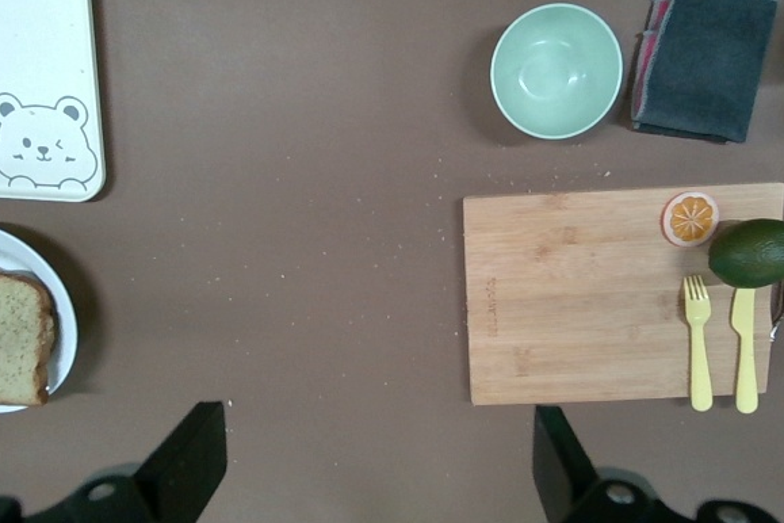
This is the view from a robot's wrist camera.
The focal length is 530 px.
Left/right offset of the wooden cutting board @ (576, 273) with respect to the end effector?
Roughly 0.180 meters to the right.

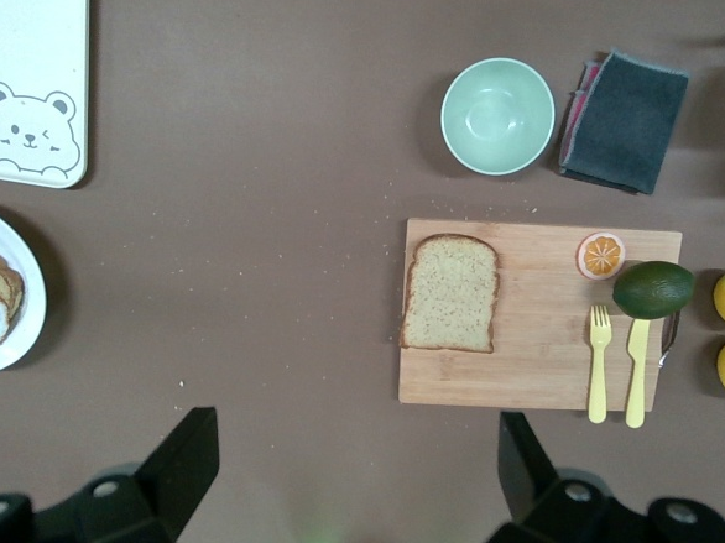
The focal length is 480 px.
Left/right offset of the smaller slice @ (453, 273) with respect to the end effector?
Roughly 0.086 meters to the right.

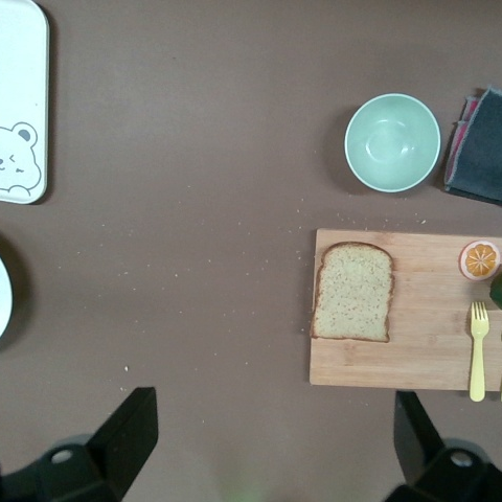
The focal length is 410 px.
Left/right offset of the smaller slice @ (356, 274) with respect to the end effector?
Roughly 0.086 meters to the right.

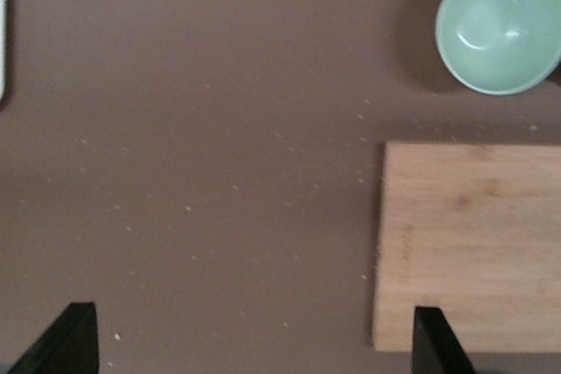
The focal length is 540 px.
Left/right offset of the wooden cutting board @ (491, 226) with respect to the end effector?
Roughly 0.218 meters to the right.

